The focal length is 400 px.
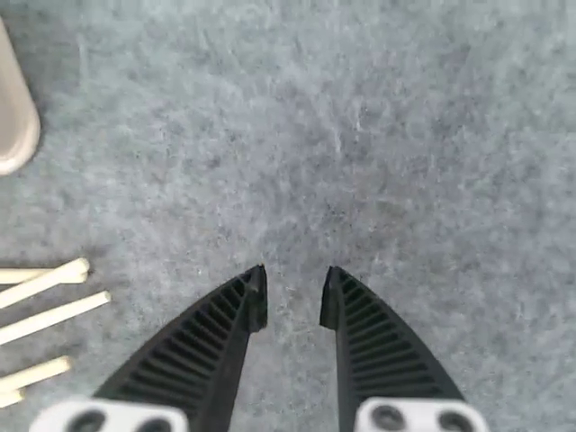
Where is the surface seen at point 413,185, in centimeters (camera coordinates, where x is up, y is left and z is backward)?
(1.2, -4.5, -15.6)

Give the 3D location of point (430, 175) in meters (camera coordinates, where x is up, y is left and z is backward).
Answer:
(0.016, -0.051, -0.156)

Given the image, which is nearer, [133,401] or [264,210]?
[133,401]

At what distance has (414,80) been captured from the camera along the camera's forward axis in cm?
15.5

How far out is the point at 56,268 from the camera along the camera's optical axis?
0.158 metres

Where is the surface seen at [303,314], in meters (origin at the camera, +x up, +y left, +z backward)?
(-0.038, -0.002, -0.158)

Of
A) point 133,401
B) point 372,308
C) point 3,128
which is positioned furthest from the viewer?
point 3,128

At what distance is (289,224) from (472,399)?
0.099 m

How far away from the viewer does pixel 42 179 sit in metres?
0.158

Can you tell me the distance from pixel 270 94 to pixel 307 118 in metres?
0.017

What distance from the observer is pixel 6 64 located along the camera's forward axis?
15.0cm

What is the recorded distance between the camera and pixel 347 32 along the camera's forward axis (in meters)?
0.155

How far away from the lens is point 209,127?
0.514 feet

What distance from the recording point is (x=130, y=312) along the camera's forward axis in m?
0.158

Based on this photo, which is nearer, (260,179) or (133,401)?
(133,401)

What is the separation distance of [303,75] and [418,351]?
10.8 centimetres

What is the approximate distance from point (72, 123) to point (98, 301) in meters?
0.069

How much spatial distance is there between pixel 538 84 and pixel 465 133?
33mm

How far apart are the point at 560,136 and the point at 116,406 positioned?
0.557 ft

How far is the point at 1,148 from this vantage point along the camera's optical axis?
14.7 centimetres

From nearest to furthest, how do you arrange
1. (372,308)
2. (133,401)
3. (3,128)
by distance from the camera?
(133,401)
(372,308)
(3,128)

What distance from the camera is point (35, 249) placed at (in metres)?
0.158

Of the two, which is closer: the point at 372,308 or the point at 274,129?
the point at 372,308
